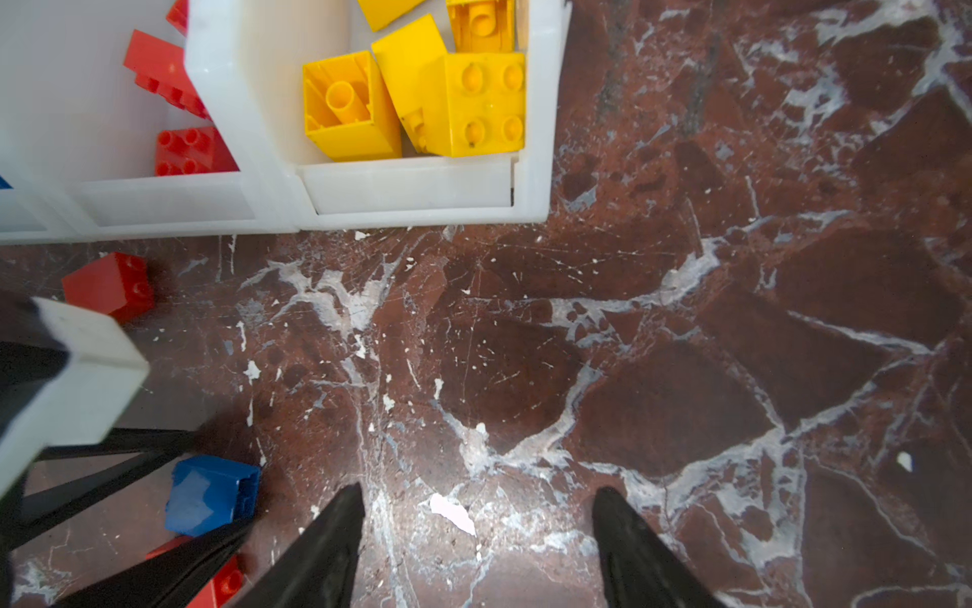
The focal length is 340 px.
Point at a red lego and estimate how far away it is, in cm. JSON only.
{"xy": [109, 288], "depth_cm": 19.5}
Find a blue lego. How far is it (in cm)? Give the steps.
Pixel: (214, 484)
Opposite edges: (172, 490), (254, 506)
Size in the image = sqrt((254 - 172)^2 + (506 - 490)^2) = 84 px
Real size ≈ 4.1 cm
Depth = focal length * real size / size in the image = 340 * 4.1 / 84 = 16.6 cm
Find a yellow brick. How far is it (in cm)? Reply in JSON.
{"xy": [484, 30], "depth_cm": 17.3}
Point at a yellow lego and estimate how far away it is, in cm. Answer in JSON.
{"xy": [474, 85], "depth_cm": 12.3}
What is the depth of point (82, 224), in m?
0.17
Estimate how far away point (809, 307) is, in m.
0.16
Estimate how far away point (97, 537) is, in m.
0.20
